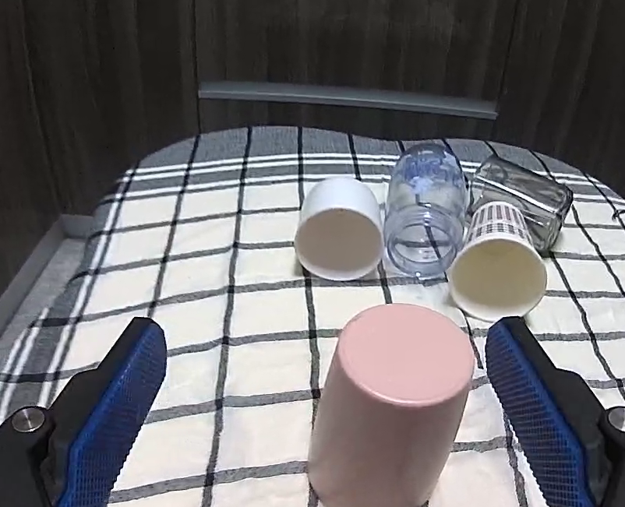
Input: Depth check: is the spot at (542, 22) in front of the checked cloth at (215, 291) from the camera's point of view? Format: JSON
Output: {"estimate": false}
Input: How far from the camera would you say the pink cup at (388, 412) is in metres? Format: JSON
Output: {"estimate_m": 0.174}
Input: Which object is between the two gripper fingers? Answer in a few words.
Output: a pink cup
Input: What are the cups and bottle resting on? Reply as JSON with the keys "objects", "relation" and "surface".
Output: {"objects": "cups and bottle", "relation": "on", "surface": "checked cloth"}
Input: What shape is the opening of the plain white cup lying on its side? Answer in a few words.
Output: round
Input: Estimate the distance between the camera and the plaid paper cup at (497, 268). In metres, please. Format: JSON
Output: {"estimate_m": 0.333}
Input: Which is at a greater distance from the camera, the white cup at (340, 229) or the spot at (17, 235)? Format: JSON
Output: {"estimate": "spot at (17, 235)"}
